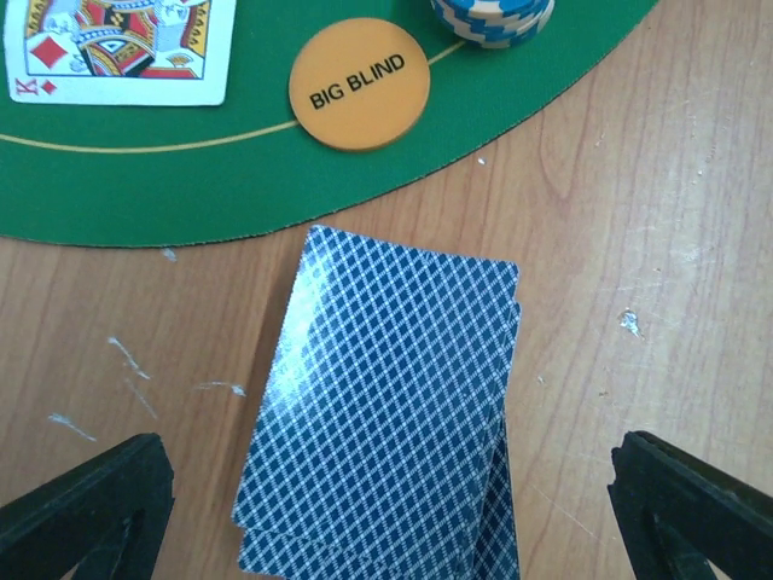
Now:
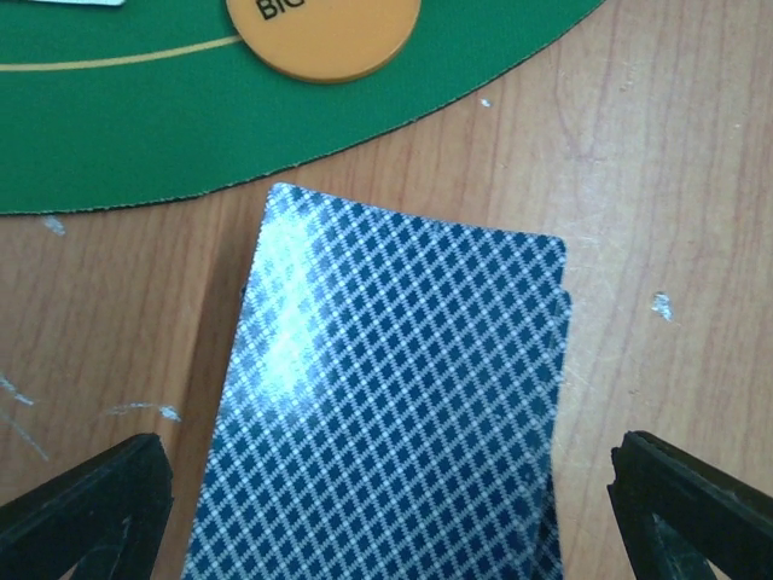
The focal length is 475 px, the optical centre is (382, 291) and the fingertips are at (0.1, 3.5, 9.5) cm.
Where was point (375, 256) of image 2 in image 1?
[382, 277]
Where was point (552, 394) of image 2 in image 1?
[503, 378]
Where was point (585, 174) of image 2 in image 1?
[563, 215]
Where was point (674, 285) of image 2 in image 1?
[641, 305]
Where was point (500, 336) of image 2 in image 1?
[469, 336]
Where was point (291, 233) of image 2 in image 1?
[322, 261]
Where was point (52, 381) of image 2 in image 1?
[162, 363]
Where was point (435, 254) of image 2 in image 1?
[426, 275]
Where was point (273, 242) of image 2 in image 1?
[309, 267]
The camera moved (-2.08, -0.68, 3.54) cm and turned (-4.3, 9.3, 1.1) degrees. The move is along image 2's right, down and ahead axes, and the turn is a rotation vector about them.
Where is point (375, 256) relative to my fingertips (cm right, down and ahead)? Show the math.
Match in image 1: (382, 277)
Lens distortion: small
With the camera's turn undone = (382, 277) rotated by (4.3, -9.3, -1.1) degrees = (303, 241)
Disparity in x = 303 - 375 = -72 px
Pixels from centre = 303 - 382 = -79 px
Depth = (focal length * move right - pixels from centre * move ahead) / disparity = (475 * (-2.08) - (-79) * 3.54) / (-72) = (-988 - (-279.66)) / (-72) = -708.34 / (-72) = 9.8 cm
Right of the camera = (x - centre x) * depth / focal length = (375 - 382) * 9.8 / 475 = -0.1 cm
Down from the camera = (y - centre y) * depth / focal length = (256 - 291) * 9.8 / 475 = -0.7 cm
From the fingertips = (right, down, depth) - fingertips = (-0.1, -0.7, 9.8) - (0.1, 3.5, 9.5) = (-0.2, -4.2, 0.3) cm
Between the fingers? no
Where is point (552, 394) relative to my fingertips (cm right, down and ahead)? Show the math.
Match in image 1: (503, 378)
Lens distortion: small
With the camera's turn undone = (503, 378) rotated by (4.3, -9.3, -1.1) degrees = (424, 338)
Disparity in x = 424 - 552 = -128 px
Pixels from centre = 424 - 382 = 42 px
Depth = (focal length * move right - pixels from centre * move ahead) / disparity = (475 * (-2.08) - 42 * 3.54) / (-128) = (-988 - 148.68) / (-128) = -1136.68 / (-128) = 8.9 cm
Right of the camera = (x - centre x) * depth / focal length = (552 - 382) * 8.9 / 475 = 3.2 cm
Down from the camera = (y - centre y) * depth / focal length = (394 - 291) * 8.9 / 475 = 1.9 cm
From the fingertips = (right, down, depth) - fingertips = (3.2, 1.9, 8.9) - (0.1, 3.5, 9.5) = (3.1, -1.6, -0.6) cm
Between the fingers? maybe
